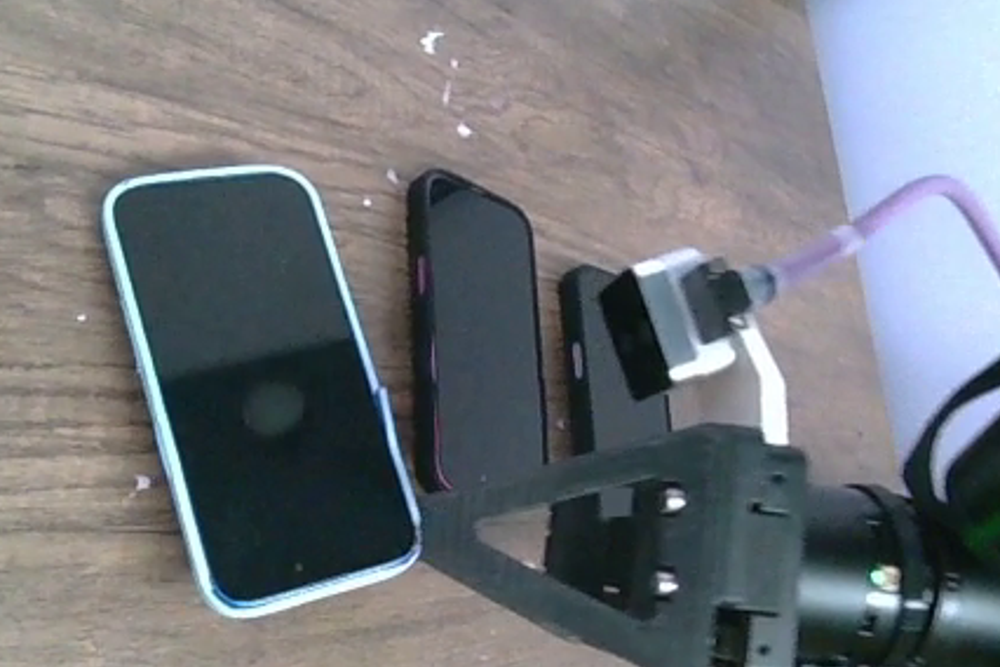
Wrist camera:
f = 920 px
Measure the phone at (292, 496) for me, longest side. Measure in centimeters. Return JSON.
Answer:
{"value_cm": 15.7}
